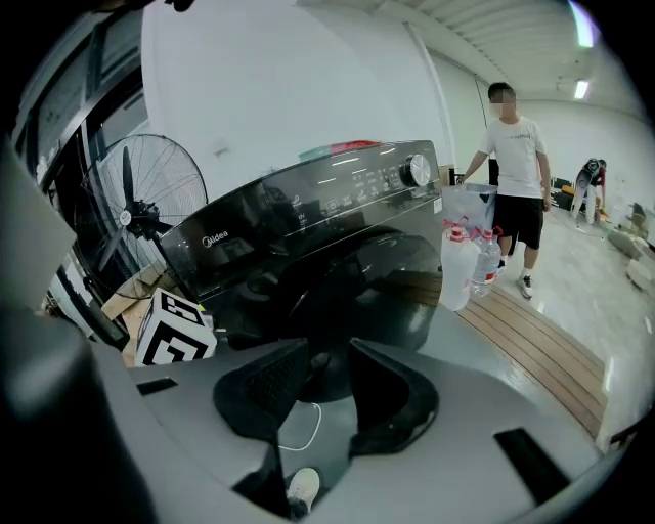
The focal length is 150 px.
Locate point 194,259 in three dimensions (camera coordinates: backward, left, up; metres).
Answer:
(-0.203, 0.211, 0.006)

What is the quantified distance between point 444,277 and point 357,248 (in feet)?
2.659

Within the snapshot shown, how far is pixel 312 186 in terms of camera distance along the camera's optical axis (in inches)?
8.36

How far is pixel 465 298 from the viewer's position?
77.8 centimetres

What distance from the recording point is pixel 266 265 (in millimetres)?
239

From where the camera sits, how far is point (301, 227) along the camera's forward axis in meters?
0.230

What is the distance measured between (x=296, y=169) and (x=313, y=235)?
10.2 cm

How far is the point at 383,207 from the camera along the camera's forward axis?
10.27 inches

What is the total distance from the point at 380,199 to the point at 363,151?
3.30 inches

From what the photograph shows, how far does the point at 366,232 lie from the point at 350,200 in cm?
6.6

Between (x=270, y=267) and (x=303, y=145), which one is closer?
(x=270, y=267)

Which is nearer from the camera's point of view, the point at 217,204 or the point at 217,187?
the point at 217,204

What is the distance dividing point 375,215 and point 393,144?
0.139 meters

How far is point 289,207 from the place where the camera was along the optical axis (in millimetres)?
213

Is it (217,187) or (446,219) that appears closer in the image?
(217,187)

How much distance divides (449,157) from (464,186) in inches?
14.30

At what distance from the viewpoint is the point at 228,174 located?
0.704 m

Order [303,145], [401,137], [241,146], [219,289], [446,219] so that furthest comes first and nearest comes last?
[446,219]
[401,137]
[303,145]
[241,146]
[219,289]

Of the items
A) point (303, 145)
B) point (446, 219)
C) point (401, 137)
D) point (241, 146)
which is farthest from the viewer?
point (446, 219)

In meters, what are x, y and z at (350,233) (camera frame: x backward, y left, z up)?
(-0.259, -0.039, 0.050)

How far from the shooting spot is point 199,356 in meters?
0.113

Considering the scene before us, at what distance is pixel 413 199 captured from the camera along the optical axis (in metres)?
0.282

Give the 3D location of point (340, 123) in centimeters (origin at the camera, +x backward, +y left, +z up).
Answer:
(-77.5, -8.0, 87.8)
